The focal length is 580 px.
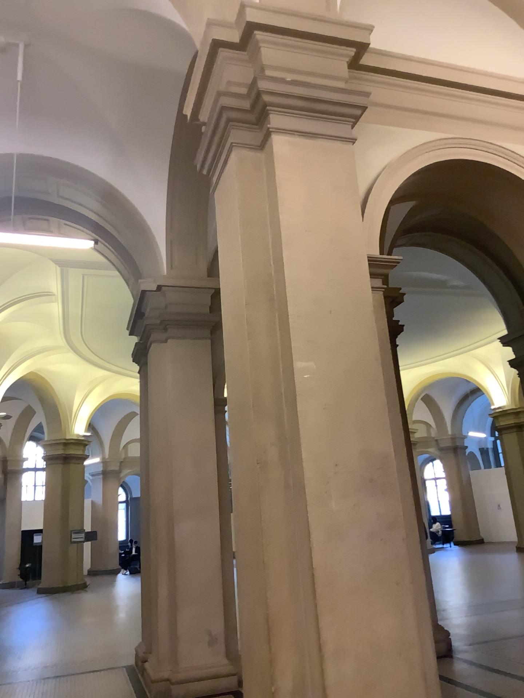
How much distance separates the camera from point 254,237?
3.49m

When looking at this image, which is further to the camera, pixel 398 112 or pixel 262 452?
pixel 398 112

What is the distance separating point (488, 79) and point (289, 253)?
2238mm

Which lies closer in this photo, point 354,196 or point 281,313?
point 281,313

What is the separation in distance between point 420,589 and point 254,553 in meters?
0.85

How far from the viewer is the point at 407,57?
4043mm

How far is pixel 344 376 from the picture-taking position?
10.2ft

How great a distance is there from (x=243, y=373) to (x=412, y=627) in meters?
1.59

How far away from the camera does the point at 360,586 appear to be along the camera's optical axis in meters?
2.81

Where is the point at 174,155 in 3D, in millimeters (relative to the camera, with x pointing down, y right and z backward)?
(-1455, -673, -4523)

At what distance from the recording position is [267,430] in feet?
10.2

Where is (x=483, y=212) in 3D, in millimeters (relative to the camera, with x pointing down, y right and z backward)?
(-1036, 1785, -4652)

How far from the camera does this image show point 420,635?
2828mm

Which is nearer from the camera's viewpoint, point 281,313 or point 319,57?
point 281,313

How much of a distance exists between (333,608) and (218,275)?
2.02 meters

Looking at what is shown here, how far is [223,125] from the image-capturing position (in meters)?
3.71

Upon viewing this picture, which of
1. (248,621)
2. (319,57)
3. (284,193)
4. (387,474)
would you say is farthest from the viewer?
(319,57)

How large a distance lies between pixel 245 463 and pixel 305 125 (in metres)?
2.06

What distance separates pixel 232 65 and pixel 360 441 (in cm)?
248

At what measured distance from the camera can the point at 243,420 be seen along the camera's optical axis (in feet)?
11.0

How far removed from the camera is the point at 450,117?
4.21 metres

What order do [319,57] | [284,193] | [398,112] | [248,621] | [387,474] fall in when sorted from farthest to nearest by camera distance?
[398,112], [319,57], [284,193], [387,474], [248,621]

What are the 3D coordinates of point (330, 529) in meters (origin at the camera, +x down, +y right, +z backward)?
(0.92, 0.34, -2.84)
